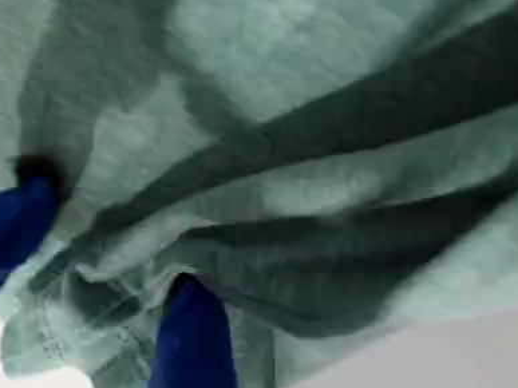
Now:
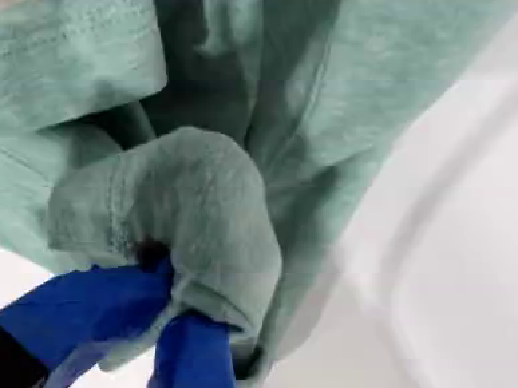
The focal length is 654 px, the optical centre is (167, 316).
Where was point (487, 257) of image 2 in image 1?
out of view
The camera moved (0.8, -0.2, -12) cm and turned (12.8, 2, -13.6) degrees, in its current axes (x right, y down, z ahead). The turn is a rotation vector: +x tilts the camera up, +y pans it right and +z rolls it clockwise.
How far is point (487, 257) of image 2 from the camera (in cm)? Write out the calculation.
Same point in image 1: out of view, so can't triangulate
Depth ≈ 19.8 cm
